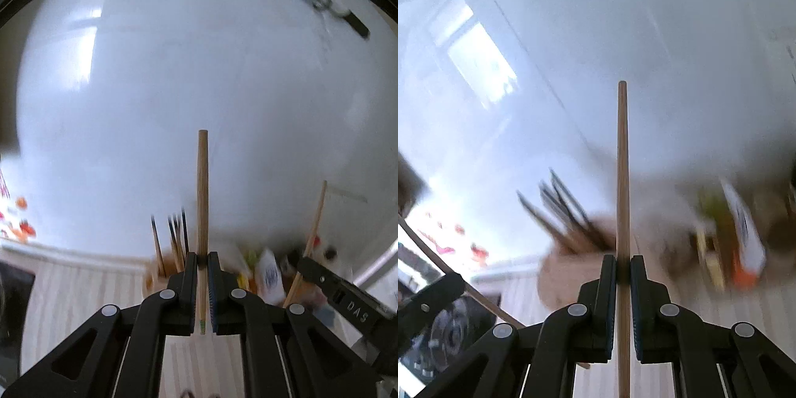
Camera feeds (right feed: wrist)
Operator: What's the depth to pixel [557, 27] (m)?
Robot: 0.257 m
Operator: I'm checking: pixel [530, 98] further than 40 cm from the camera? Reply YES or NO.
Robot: NO
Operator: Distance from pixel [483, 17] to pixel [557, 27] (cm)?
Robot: 11.6 cm
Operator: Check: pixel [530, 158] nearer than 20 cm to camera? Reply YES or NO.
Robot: NO
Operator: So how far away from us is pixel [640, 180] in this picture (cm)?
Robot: 41.1 cm
